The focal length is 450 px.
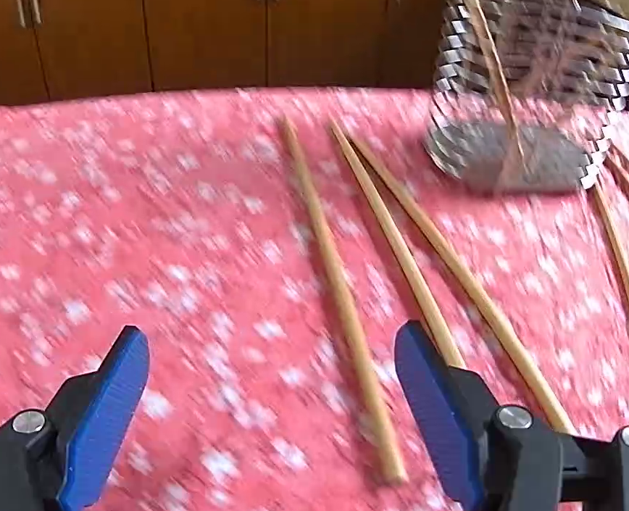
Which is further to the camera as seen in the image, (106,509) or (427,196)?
(427,196)

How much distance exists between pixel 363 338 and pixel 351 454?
1.98 inches

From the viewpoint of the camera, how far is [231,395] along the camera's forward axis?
0.534 ft

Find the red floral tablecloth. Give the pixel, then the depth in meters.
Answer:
[58,253], 0.204 meters

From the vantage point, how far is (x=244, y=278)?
206 millimetres

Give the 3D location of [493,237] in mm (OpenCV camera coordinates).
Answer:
(101, -9, 237)

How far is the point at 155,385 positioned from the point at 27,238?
0.403ft

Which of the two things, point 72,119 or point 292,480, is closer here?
point 292,480

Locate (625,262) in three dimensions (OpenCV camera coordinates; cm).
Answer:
(18.7, 0.9, 22.1)

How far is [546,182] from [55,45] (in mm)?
1374

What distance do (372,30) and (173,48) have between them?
0.606m

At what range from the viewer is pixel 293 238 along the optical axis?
0.745 ft

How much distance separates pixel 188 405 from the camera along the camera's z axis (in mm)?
157

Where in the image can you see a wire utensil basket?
(529, 86)

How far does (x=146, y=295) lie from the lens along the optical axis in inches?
7.56

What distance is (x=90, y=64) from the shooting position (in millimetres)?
1157

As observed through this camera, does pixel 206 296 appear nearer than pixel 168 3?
Yes

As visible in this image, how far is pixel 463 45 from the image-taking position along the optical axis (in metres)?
0.226

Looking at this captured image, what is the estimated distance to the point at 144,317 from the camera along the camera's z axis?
184 millimetres
